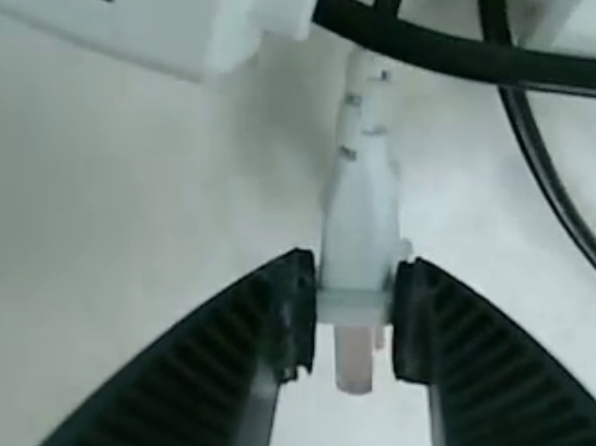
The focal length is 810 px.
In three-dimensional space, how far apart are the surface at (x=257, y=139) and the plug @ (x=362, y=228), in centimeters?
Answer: About 2.5 cm.
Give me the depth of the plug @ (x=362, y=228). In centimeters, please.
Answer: About 12.4 cm.
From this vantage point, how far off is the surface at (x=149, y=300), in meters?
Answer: About 0.154 m.
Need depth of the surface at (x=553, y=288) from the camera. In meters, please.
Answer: About 0.144 m.
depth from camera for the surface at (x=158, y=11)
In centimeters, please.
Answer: About 10.5 cm.
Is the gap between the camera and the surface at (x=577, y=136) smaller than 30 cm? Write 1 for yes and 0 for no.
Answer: 1
